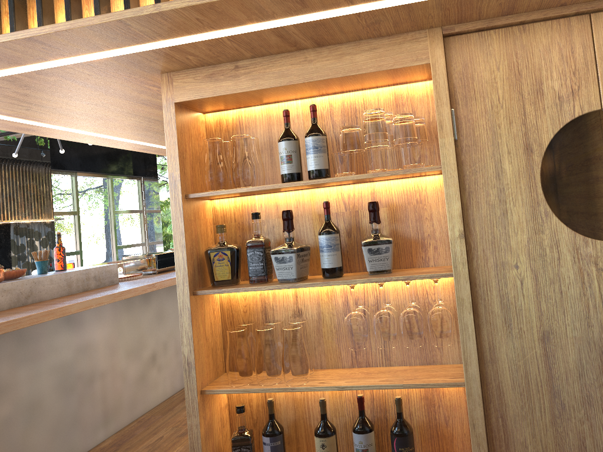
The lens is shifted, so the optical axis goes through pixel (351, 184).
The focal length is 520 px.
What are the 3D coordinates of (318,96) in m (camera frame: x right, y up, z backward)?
(-0.14, 0.37, -2.19)

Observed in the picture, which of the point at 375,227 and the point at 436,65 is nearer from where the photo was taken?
the point at 436,65

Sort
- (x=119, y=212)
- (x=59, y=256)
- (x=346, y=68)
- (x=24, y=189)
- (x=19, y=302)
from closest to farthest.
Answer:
(x=346, y=68) < (x=19, y=302) < (x=59, y=256) < (x=24, y=189) < (x=119, y=212)

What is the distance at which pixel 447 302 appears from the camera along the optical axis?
80.6 inches

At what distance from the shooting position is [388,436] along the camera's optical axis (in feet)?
6.80

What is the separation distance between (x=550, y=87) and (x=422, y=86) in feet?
1.66

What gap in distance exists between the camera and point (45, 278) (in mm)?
3278

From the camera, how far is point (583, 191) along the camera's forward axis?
1.77 m

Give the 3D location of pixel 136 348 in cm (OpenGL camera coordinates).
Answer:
(-168, -128, -408)

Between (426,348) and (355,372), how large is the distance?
29 cm

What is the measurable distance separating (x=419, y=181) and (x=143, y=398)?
128 inches

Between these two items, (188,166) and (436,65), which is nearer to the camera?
(436,65)

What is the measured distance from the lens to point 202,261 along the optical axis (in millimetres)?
2140

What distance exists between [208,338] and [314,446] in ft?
2.05

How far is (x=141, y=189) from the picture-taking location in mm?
11168

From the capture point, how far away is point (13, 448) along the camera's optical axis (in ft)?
9.63

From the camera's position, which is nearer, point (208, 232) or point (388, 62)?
point (388, 62)

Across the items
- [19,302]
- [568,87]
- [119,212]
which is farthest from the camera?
[119,212]

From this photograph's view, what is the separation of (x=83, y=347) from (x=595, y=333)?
3237 millimetres

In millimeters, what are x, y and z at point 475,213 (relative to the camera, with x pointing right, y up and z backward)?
(434, -102, -1827)

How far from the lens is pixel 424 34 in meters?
1.86

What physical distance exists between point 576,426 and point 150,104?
88.7 inches

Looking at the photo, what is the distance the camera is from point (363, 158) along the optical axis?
214 centimetres
